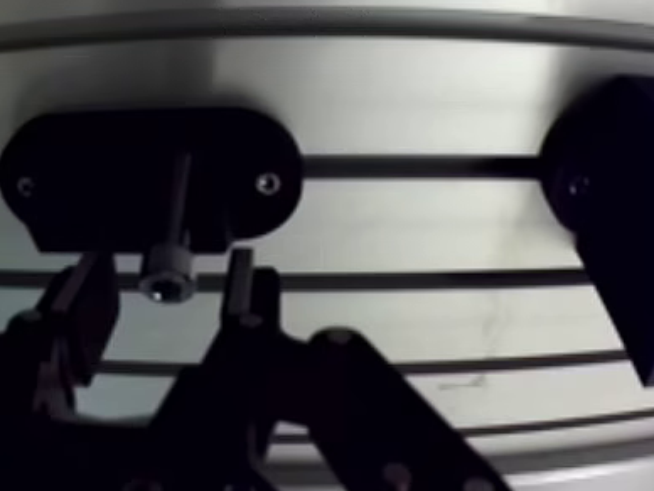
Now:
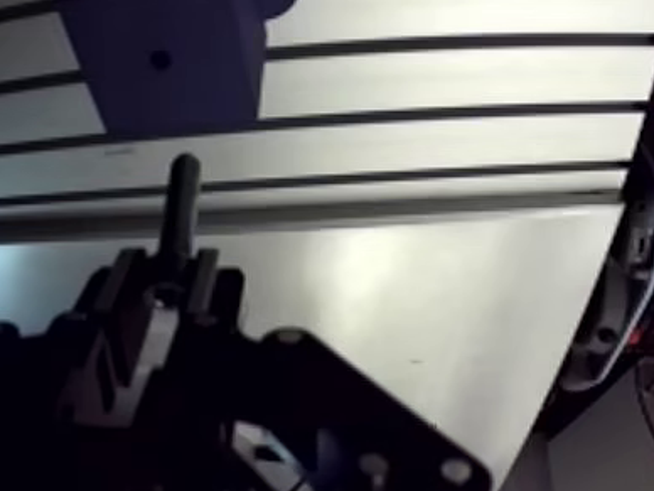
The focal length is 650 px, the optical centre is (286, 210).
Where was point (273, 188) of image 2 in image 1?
[611, 422]
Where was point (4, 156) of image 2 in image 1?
hidden
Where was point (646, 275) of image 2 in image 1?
out of view
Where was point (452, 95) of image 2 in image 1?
out of view
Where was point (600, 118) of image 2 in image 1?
out of view
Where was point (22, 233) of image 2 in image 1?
hidden
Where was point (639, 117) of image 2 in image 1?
out of view
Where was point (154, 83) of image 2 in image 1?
out of view
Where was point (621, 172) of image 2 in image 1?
out of view
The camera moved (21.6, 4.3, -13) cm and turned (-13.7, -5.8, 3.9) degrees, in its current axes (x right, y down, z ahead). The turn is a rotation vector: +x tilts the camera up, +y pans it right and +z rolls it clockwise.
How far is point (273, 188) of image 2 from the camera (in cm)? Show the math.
Match in image 1: (611, 422)
Lens distortion: too large to triangulate
Estimated depth: about 42.7 cm
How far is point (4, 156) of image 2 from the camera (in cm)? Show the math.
Match in image 1: hidden, so can't triangulate
Estimated depth: about 41.1 cm
